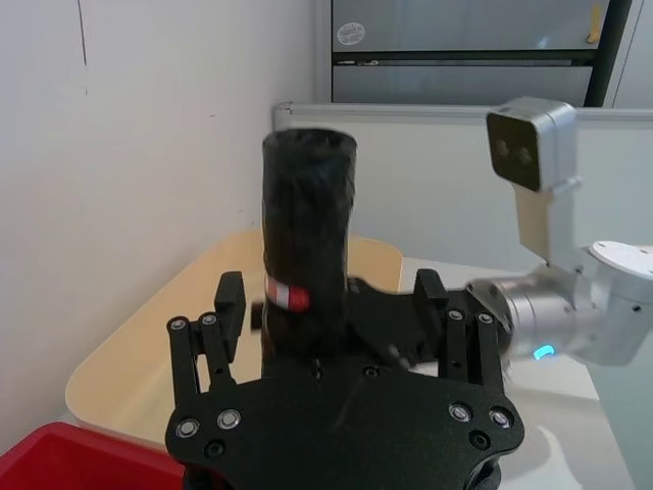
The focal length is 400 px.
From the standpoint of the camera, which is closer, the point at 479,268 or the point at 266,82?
the point at 479,268

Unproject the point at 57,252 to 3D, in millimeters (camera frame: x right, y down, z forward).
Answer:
(-245, 3, 362)

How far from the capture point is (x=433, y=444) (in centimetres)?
9.3

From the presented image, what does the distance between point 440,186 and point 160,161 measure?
46.5cm

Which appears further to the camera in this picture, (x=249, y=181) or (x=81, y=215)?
(x=249, y=181)

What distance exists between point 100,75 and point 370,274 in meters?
0.38

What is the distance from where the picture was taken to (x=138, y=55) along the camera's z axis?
1.394ft

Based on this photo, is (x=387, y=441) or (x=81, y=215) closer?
(x=387, y=441)

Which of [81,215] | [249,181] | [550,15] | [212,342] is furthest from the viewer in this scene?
[550,15]

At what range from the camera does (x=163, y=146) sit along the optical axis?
1.573ft

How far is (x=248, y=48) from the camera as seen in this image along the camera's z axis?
2.090 feet

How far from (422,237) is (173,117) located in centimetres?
47.8

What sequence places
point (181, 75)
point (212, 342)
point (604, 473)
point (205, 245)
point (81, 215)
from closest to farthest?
point (212, 342), point (604, 473), point (81, 215), point (181, 75), point (205, 245)

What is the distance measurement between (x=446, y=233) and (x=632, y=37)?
0.51 m

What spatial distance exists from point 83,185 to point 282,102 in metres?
0.47

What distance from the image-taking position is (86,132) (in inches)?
14.76

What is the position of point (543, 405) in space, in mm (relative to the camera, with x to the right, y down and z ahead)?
(212, 153, 391)

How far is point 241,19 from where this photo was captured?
608 millimetres

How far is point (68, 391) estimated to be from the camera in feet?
0.98

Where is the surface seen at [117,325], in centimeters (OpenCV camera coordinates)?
(-23.3, 8.4, 44.5)

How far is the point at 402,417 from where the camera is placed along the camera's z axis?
3.91 inches

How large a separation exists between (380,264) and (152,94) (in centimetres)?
34.4

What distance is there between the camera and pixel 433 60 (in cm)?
87.9
